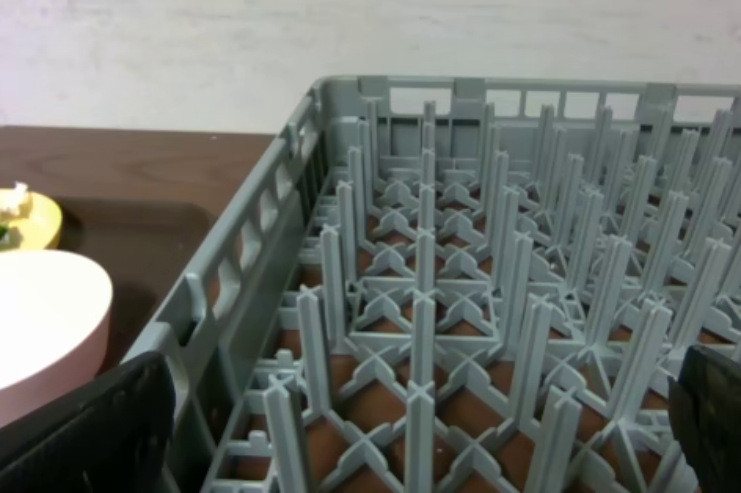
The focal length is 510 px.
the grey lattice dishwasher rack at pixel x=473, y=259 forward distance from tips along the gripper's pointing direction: 25.4 cm
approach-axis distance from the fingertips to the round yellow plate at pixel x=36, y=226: 29.6 cm
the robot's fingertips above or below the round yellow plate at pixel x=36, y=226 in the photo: below
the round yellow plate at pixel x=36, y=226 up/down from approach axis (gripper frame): 11.5 cm down
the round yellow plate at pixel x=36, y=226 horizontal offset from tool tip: 31.2 cm to the left
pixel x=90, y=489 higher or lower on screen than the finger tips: lower
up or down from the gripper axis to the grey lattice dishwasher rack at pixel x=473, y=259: down
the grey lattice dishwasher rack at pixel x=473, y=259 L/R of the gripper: right
